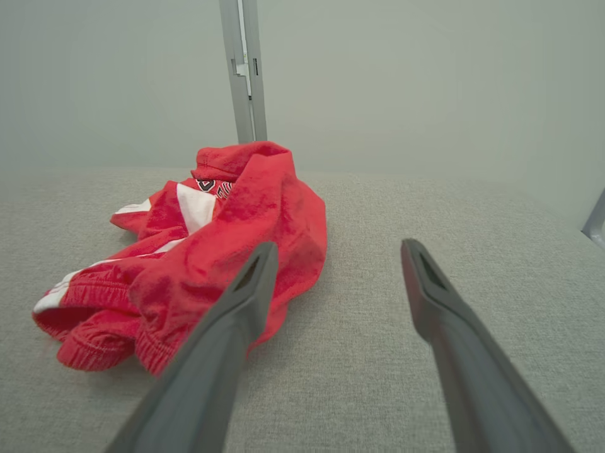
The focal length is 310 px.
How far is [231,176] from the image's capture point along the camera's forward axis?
29.2 cm

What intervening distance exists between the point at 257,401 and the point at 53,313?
151 mm

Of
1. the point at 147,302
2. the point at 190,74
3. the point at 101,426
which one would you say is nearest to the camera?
the point at 147,302

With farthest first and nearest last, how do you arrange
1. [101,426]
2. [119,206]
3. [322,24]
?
[322,24] > [119,206] > [101,426]

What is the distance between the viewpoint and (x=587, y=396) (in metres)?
0.18

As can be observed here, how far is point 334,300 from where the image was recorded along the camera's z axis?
0.25 m

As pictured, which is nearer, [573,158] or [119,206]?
[119,206]

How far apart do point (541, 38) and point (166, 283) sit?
2.819ft

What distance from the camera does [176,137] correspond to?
815 millimetres

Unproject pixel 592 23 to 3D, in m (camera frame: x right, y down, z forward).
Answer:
(0.619, -0.436, 0.586)

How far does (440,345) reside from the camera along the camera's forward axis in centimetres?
7.3

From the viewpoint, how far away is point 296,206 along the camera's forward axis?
22.0 centimetres

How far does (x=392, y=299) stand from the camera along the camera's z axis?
25.3 centimetres

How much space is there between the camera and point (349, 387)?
19.7 centimetres

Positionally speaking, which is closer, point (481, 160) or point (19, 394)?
point (19, 394)

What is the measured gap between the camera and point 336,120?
0.76 m

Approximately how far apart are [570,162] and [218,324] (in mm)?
994

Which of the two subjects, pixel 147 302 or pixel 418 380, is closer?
pixel 147 302

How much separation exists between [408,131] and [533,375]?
661mm

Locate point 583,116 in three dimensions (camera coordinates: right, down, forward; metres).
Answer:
(0.681, -0.267, 0.683)

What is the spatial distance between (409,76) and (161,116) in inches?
23.86

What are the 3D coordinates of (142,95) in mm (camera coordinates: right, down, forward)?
(-383, -315, 767)

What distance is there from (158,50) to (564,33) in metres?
0.89
